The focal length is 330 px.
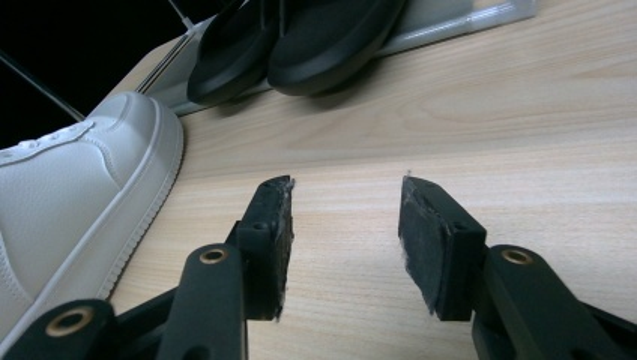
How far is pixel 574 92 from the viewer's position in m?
0.143

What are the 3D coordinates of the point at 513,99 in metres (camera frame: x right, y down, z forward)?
(0.094, -0.039, 0.156)

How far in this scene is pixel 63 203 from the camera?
195 mm

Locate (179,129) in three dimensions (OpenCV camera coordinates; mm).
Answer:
(-126, -46, 298)

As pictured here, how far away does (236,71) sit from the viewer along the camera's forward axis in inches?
10.16

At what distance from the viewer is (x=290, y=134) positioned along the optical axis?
0.227m

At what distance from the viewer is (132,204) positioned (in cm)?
22.9

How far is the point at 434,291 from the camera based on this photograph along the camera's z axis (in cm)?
7.6

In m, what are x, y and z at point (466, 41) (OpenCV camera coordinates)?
(0.092, -0.086, 0.201)

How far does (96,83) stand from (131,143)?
51.09 inches

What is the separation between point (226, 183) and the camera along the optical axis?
0.746 ft

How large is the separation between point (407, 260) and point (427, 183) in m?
0.024

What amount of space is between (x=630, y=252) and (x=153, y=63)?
0.652 m

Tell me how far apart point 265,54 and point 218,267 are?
0.239 meters

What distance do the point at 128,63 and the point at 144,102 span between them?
1.320 m

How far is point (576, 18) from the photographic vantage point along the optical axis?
0.170 m

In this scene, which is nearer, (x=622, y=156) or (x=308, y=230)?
(x=622, y=156)

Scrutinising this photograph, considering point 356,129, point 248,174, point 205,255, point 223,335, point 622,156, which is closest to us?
point 223,335

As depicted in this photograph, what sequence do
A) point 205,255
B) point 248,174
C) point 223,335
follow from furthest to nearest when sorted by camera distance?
point 248,174, point 205,255, point 223,335

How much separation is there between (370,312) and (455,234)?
71 millimetres

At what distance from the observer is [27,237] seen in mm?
175

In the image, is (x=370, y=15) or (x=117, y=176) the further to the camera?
(x=117, y=176)

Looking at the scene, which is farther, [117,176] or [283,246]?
[117,176]
